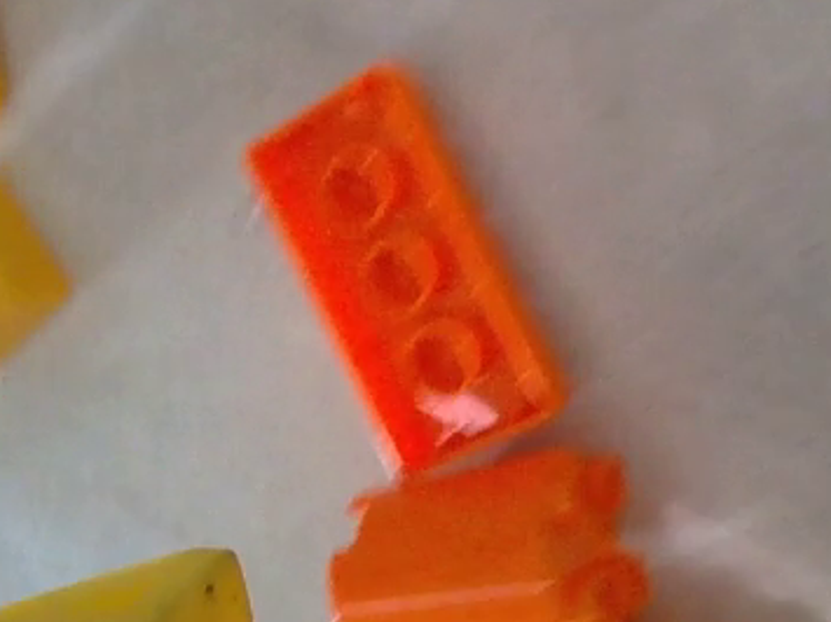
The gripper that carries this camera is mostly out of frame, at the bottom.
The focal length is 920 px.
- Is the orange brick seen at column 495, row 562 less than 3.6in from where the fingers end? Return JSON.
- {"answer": true}
